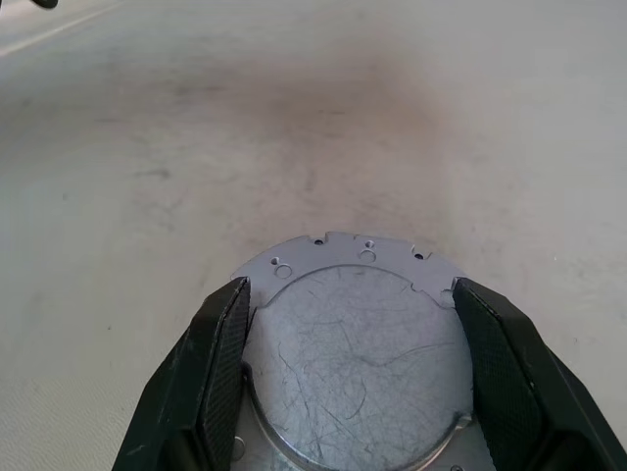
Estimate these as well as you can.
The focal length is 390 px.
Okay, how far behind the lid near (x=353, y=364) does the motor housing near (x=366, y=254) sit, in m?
0.024 meters
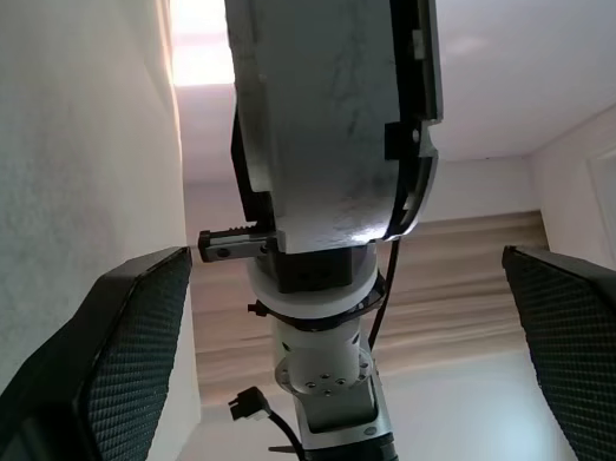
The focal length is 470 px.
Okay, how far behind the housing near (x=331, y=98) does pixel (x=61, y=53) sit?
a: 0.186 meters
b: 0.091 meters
a
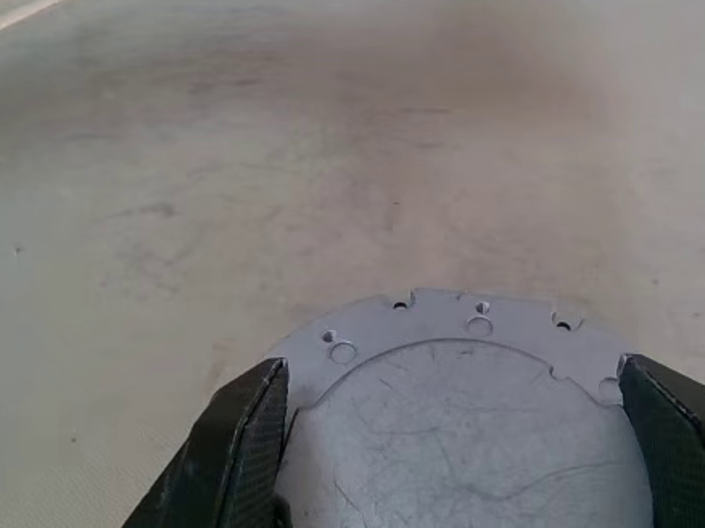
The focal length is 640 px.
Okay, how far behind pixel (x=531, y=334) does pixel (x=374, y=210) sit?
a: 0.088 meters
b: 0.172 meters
a
